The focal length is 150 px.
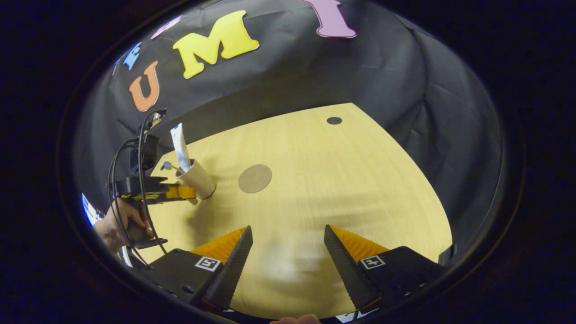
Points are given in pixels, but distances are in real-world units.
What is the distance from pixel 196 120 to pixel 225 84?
0.768 ft

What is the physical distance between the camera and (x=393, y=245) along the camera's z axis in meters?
0.179

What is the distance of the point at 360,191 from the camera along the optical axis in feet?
0.924

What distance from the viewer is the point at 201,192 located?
1.087ft

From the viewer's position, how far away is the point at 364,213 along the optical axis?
247 millimetres

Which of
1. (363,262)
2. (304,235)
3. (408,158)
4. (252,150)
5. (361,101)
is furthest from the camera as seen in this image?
(361,101)

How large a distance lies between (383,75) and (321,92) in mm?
303

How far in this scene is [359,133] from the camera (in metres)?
0.415

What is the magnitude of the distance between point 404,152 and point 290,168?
13.32 inches

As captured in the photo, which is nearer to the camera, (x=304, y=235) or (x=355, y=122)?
(x=304, y=235)

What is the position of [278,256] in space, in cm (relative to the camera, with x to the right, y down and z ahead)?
(-2.0, 19.2, 22.0)

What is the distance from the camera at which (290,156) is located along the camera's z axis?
400 millimetres

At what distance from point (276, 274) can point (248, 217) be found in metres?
0.154

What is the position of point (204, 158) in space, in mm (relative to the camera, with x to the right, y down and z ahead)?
(-323, -34, 491)

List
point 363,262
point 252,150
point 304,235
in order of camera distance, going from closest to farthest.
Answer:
point 363,262 < point 304,235 < point 252,150

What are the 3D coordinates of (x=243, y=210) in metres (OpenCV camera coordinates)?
(-0.105, 0.117, 0.307)

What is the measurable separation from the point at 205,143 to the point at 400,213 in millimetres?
740

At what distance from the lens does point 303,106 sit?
1.834 ft

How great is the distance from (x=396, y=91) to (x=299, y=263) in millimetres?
772

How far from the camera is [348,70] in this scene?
0.413 m

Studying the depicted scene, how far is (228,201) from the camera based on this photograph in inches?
13.08

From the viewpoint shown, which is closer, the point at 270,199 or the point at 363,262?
the point at 363,262

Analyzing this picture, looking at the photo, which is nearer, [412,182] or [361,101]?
[412,182]
